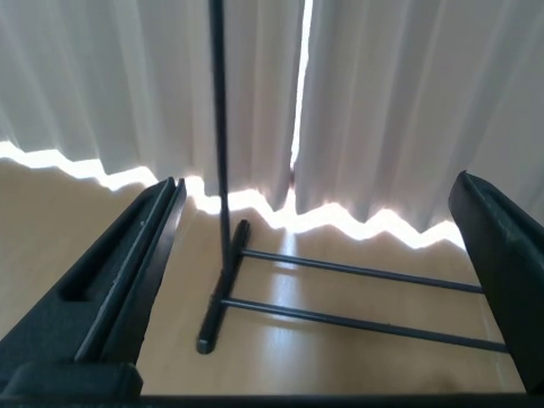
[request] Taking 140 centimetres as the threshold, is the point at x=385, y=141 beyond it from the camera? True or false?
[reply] false
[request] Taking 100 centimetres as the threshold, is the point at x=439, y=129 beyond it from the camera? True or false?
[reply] false
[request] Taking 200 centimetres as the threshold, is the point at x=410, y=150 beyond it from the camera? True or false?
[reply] false
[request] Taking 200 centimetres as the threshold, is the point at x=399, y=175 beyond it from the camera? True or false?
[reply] false
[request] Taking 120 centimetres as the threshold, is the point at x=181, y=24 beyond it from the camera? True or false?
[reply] false
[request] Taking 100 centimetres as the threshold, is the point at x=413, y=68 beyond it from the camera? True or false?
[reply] false
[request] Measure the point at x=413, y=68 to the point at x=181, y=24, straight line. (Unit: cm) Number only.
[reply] 54.7
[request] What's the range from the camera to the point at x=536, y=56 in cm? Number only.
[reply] 72.4
